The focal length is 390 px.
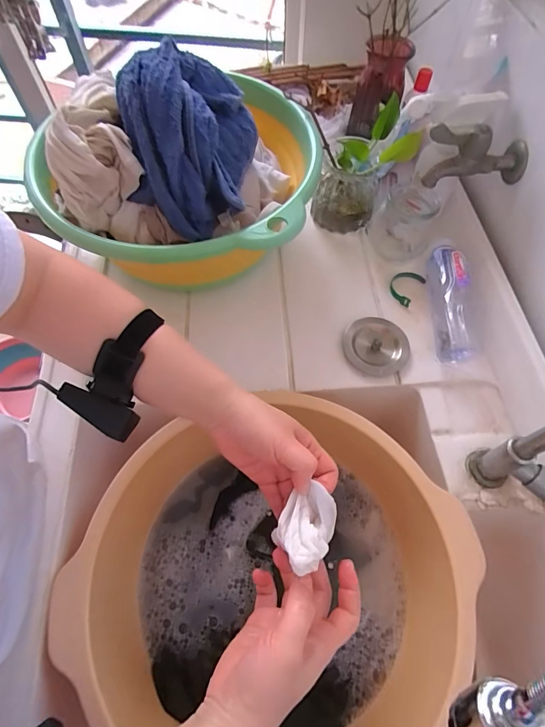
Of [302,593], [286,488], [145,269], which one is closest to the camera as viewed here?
[302,593]

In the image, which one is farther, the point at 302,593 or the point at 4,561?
the point at 4,561

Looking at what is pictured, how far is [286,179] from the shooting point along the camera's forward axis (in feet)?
1.734

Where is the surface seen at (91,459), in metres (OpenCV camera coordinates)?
(-0.208, 0.110, 0.443)

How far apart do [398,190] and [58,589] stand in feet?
2.036

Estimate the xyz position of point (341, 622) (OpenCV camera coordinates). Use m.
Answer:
(0.056, 0.210, 0.313)

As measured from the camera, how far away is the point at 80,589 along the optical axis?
1.214 ft

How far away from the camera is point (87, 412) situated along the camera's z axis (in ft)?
1.147

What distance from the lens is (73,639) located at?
344 millimetres

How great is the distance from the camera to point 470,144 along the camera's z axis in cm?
46.9

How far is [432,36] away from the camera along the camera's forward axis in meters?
0.692

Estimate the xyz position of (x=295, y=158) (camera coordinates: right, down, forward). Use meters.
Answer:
(0.034, -0.295, 0.556)

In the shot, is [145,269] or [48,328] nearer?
[48,328]

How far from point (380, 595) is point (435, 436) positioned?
20.5 centimetres

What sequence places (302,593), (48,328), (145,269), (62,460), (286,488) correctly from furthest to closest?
1. (145,269)
2. (62,460)
3. (286,488)
4. (48,328)
5. (302,593)

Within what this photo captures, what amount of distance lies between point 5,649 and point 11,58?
138.9cm

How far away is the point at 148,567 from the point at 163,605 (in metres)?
0.047

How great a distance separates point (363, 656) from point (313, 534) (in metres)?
0.250

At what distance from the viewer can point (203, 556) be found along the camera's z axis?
48.4 cm

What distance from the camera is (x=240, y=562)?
1.573 ft

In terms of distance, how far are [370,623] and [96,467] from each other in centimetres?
36.5

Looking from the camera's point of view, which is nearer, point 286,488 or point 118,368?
point 118,368

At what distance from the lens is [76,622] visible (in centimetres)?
35.3
